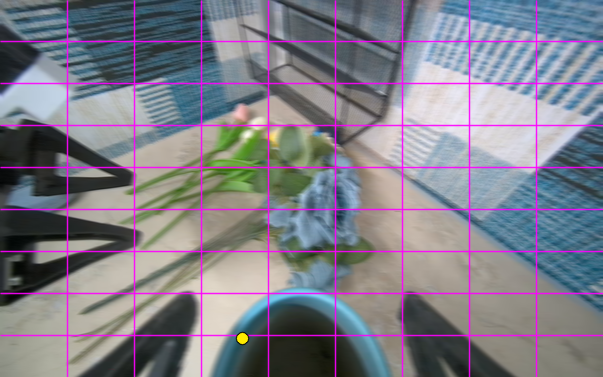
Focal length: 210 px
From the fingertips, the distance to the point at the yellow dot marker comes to 2.6 cm.
